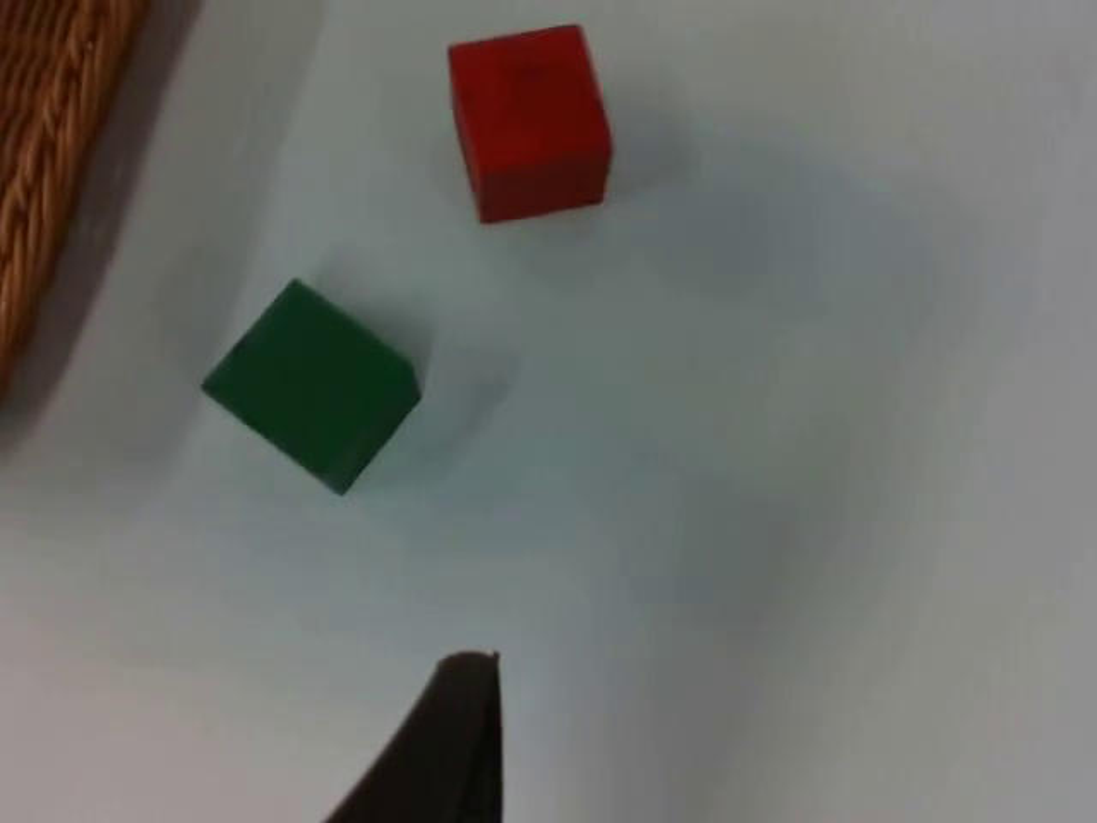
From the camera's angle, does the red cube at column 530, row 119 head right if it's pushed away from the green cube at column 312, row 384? Yes
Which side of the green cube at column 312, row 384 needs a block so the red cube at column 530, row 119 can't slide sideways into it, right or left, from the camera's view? Right
